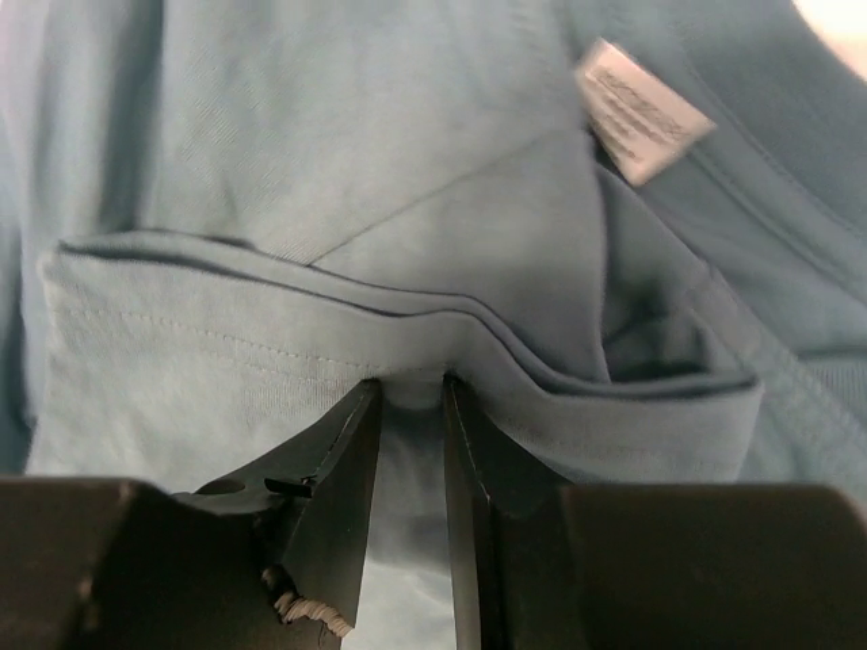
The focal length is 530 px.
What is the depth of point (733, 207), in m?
0.112
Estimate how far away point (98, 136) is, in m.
0.137
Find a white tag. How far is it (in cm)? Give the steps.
Location: (638, 109)
Edges: (587, 52), (677, 159)
Apparent size = sqrt((677 - 587)**2 + (159 - 52)**2) = 140 px
Real size ~ 2.9 cm
Distance = focal length * real size / apparent size = 530 * 2.9 / 140 = 11.0 cm
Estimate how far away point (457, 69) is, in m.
0.116
